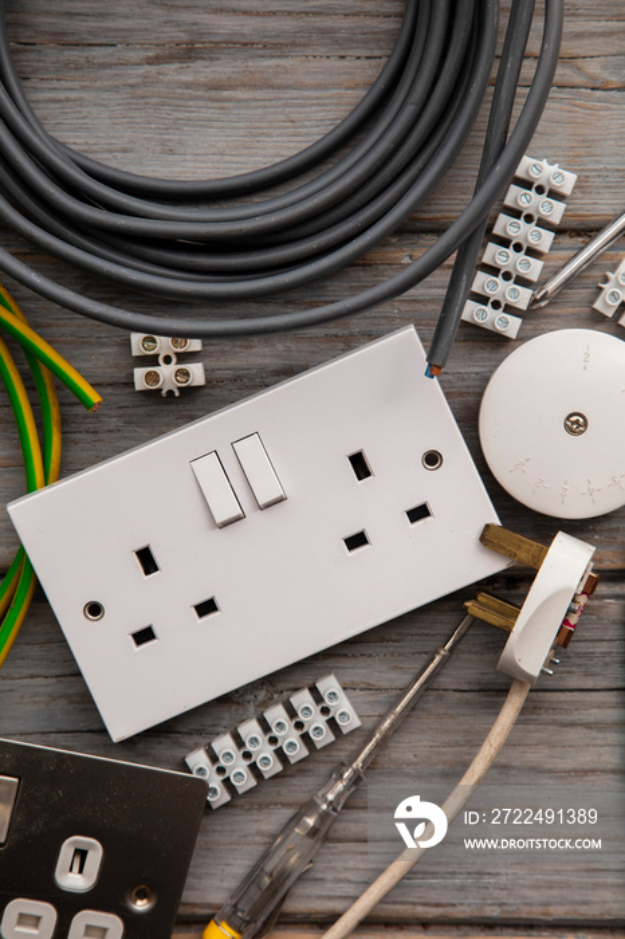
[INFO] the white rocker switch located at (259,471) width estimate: 10 millimeters
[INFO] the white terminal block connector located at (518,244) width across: 19 millimeters
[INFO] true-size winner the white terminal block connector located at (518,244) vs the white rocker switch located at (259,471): the white terminal block connector
